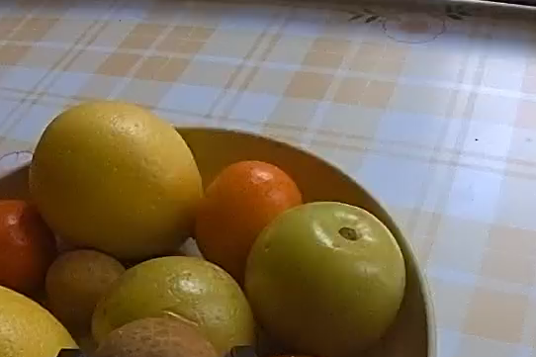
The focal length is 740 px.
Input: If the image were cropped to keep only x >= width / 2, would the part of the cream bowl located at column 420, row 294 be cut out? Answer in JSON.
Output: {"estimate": "no"}
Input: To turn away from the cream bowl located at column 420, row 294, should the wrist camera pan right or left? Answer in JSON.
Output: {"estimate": "left"}
